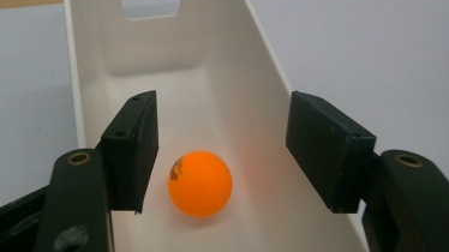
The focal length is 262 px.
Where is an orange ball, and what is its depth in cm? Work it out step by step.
Position in the image: (201, 182)
Endpoints: (200, 151), (200, 217)
Span in pixels = 217 - 151 = 66 px
Physical span: about 4.2 cm
Distance from the camera = focal length * physical span / span in pixels = 262 * 4.2 / 66 = 16.7 cm
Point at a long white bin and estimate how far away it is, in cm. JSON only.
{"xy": [91, 36], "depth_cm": 18.0}
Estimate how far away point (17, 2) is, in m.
0.276
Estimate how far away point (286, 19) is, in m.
0.293
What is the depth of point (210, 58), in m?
0.223
